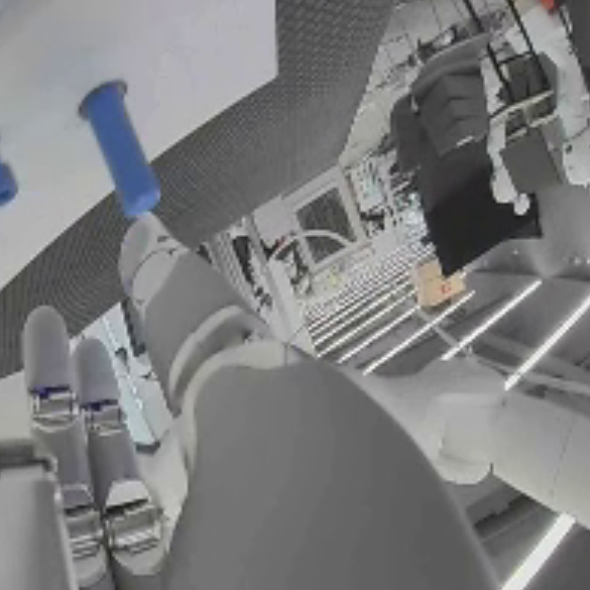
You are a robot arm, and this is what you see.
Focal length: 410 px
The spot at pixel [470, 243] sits 130.4 inches from the camera.
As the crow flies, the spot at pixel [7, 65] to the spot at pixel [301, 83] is 8.8 inches.
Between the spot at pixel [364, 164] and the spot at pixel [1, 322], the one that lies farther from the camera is the spot at pixel [364, 164].
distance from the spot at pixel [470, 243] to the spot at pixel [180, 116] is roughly 135.8 inches
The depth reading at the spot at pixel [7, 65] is 4.0 inches.
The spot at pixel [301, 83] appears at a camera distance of 11.6 inches.
